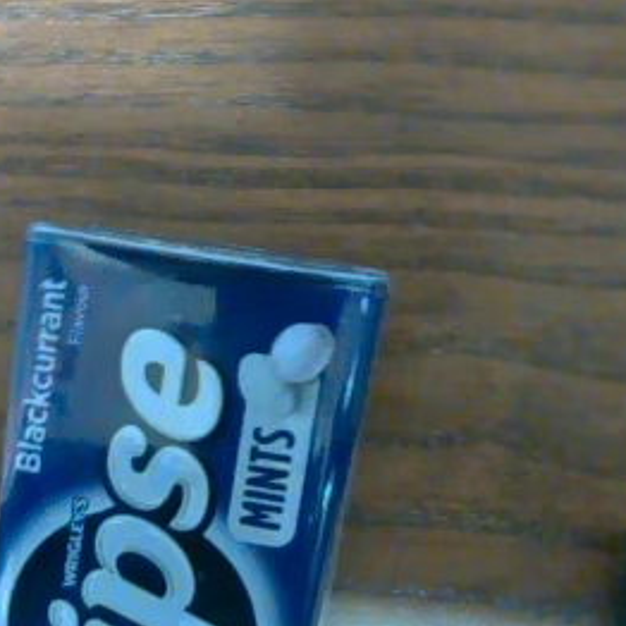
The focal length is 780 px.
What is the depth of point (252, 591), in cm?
7.8
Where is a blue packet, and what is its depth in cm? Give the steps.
Position in the image: (192, 345)
Edge pixels: (3, 472), (340, 514)
Apparent size = √((340 − 3)² + (514 − 472)²) = 340 px
Physical size ≈ 3.5 cm
Distance from the camera = focal length × physical size ÷ apparent size = 780 × 3.5 ÷ 340 = 8.0 cm
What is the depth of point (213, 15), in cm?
9.9
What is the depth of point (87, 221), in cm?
10.2
